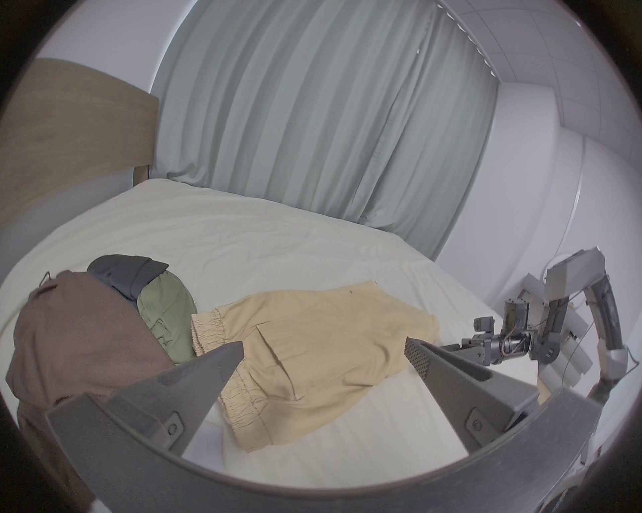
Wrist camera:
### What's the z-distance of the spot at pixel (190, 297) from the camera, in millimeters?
Approximately 243mm

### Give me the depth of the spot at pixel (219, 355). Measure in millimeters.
Approximately 67mm

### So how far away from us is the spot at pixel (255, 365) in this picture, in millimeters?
Approximately 172mm

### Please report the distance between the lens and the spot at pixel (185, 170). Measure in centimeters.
Approximately 78.0cm

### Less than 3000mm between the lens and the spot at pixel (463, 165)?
Yes

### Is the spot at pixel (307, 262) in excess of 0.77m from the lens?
No

